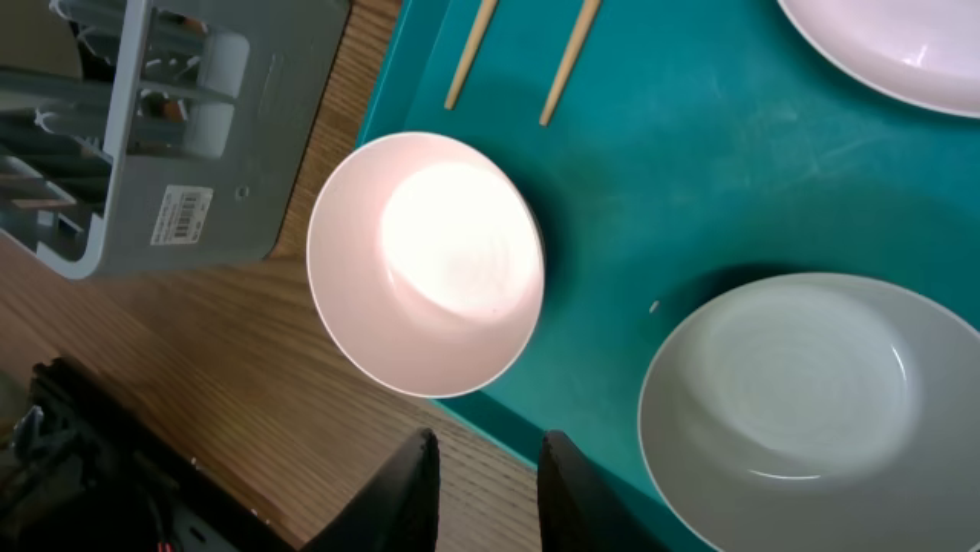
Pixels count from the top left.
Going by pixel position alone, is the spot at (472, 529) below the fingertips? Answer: Yes.
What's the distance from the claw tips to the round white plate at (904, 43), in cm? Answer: Approximately 21.0cm.
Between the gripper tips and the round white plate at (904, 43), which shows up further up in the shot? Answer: The round white plate at (904, 43).
